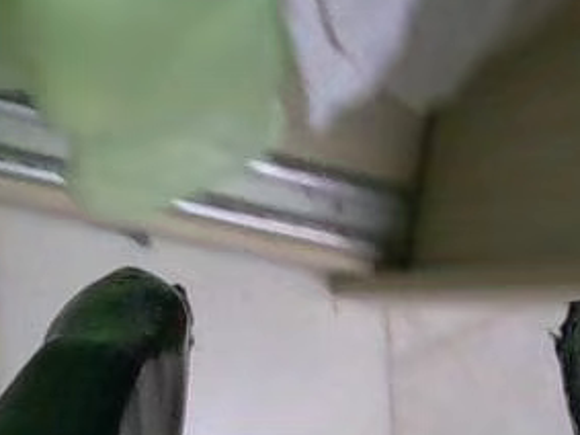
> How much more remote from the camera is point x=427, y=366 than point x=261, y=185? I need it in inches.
approx. 5.0 in
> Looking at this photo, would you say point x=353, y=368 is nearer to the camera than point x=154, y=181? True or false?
false
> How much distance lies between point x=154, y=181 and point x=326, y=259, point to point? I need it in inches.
approx. 11.9 in
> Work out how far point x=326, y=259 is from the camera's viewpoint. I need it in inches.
approx. 22.9 in
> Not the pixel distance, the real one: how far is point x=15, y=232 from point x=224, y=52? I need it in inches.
approx. 16.2 in
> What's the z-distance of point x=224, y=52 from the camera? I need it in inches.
approx. 9.0 in
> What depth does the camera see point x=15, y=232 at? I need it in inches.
approx. 23.5 in
